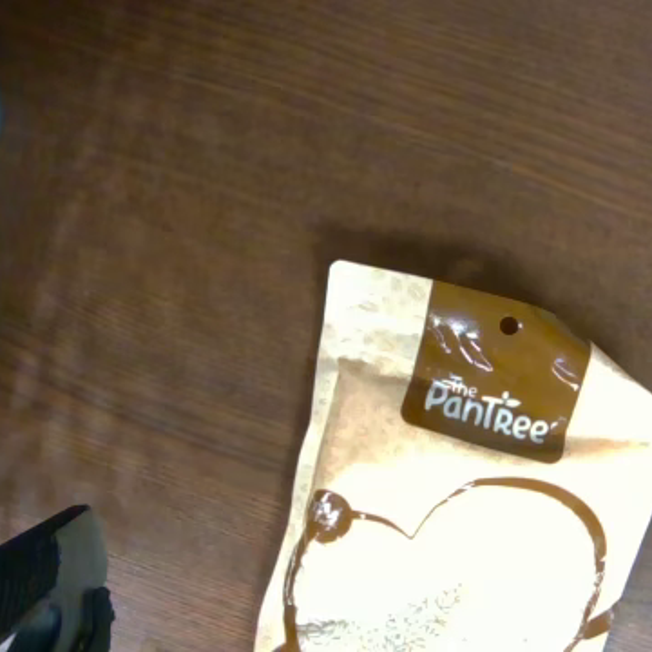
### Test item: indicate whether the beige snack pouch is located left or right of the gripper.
Right.

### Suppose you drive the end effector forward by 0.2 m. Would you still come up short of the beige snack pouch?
No.

